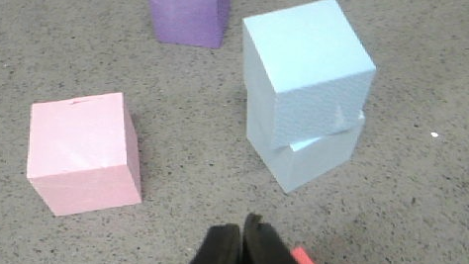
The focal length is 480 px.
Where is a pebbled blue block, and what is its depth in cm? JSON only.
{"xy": [295, 163], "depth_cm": 32.9}
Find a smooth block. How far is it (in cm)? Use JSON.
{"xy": [82, 168], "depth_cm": 30.8}
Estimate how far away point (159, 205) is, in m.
0.359
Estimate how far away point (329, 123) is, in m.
0.306
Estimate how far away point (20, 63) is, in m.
0.435
